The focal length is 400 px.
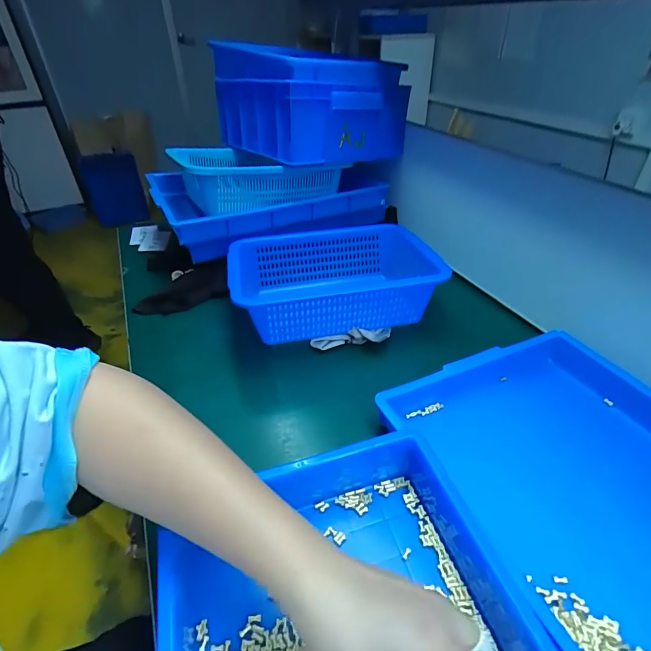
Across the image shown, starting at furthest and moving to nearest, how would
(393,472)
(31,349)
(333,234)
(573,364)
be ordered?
1. (333,234)
2. (573,364)
3. (393,472)
4. (31,349)

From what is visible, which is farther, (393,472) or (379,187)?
(379,187)

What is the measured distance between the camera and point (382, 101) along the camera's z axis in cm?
70.5

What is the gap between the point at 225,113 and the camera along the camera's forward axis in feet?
3.209

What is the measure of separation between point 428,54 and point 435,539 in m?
2.524

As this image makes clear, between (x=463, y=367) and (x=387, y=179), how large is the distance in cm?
47.9

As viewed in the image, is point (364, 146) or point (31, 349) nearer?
point (31, 349)

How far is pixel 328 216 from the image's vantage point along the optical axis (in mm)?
781

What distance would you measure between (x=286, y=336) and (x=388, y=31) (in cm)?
227.8

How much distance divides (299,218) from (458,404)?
0.439 m

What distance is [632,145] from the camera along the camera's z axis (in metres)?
1.594

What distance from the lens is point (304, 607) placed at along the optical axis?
0.223 meters

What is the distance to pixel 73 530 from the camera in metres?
1.229

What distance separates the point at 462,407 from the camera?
0.510 m

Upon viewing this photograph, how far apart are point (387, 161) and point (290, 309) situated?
16.68 inches

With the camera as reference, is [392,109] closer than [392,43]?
Yes

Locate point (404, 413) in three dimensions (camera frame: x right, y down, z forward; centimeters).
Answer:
(9.3, 10.4, 47.2)

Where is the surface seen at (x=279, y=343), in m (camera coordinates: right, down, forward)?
(-0.066, 0.026, 0.578)

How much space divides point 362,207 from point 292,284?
0.211 metres

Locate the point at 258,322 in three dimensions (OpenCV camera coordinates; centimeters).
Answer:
(-9.0, -0.4, 54.2)

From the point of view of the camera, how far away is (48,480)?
267 millimetres

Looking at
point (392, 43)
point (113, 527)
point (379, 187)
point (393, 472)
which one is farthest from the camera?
point (392, 43)

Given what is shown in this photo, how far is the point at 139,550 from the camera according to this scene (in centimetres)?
105.6
